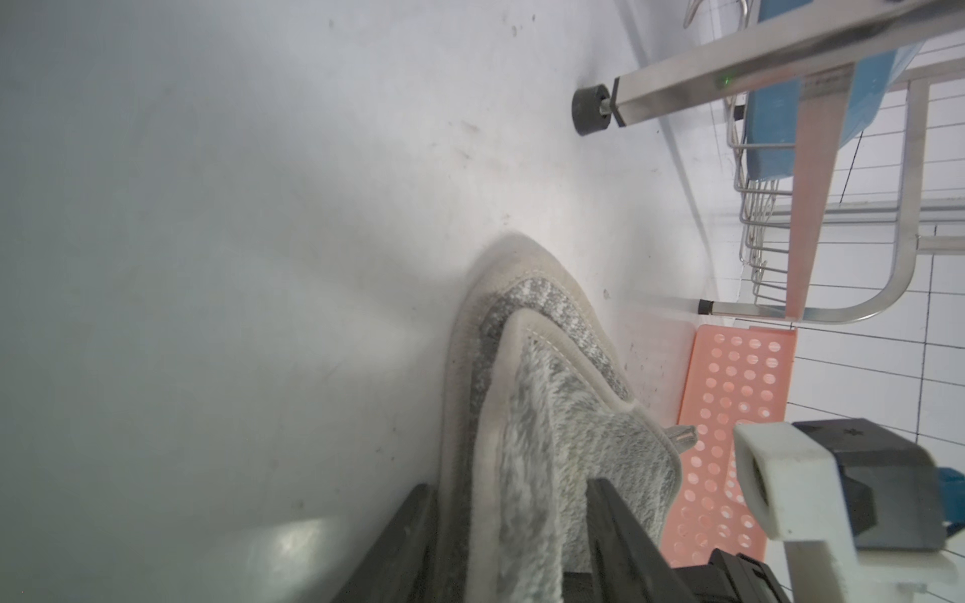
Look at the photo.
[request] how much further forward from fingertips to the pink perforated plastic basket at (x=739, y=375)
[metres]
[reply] 0.187 m
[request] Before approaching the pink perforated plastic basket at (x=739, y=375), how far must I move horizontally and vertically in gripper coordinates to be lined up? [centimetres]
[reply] Right by 23.1 cm / down by 11.1 cm
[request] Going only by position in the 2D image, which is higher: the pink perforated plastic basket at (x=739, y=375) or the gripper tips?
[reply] The pink perforated plastic basket at (x=739, y=375)
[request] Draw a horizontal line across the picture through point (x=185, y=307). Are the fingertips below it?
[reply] Yes
